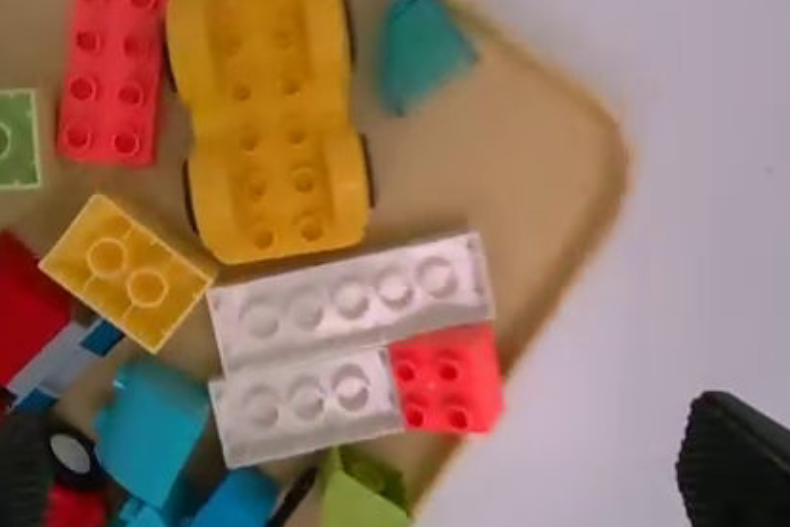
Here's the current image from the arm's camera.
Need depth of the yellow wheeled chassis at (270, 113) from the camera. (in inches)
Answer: It's 10.0 inches away.
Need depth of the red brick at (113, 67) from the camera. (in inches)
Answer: It's 10.2 inches away.
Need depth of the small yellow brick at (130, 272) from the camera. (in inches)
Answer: It's 10.0 inches away.
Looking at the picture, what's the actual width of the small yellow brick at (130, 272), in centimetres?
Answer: Probably around 5.0 centimetres.
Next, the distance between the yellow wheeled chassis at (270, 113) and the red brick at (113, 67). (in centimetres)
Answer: It's about 5.8 centimetres.
